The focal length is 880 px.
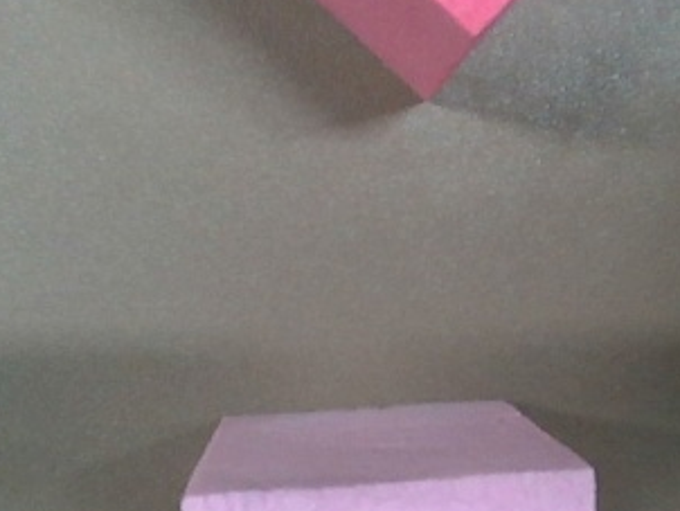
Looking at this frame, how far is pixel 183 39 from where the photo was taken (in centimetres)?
18.4

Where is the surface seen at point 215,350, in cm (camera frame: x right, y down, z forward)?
(-2.6, 2.0, 18.4)

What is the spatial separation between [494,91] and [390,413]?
0.235 ft

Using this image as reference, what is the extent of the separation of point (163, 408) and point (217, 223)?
0.040m

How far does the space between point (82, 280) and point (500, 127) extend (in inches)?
3.65

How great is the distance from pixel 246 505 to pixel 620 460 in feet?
0.329

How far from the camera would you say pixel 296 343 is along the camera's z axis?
18.5 centimetres

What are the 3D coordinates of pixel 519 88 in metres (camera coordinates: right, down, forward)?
(0.038, -0.035, 0.186)

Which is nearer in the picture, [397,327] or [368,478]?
[368,478]

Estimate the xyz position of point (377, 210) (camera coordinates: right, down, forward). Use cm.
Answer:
(0.8, -0.9, 18.5)

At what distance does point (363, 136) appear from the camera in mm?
185

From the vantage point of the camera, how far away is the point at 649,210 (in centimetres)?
18.7

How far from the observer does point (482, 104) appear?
18.6cm

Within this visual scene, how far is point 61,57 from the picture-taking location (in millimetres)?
183

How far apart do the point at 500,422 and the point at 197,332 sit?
0.065 m

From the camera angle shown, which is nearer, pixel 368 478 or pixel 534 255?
pixel 368 478

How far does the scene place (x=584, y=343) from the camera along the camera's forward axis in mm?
187

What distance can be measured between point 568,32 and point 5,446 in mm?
146

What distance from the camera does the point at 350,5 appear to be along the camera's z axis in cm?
16.8

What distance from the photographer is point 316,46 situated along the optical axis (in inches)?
7.27
